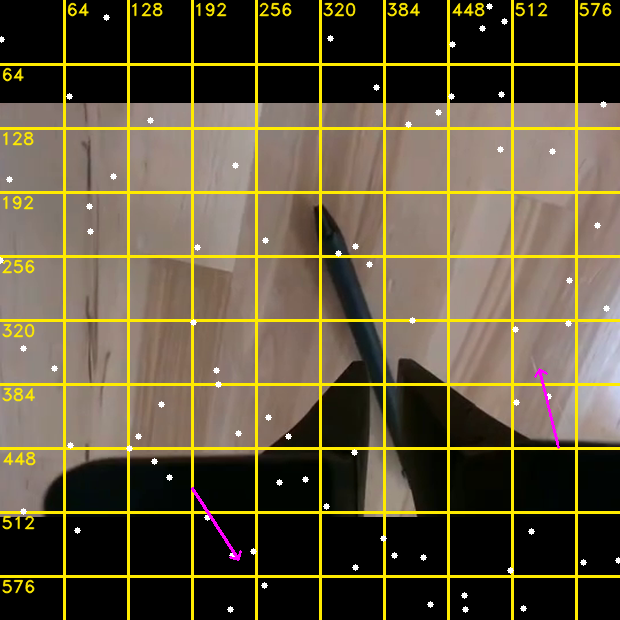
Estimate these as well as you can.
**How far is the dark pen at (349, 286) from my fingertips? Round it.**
approx 2 inches

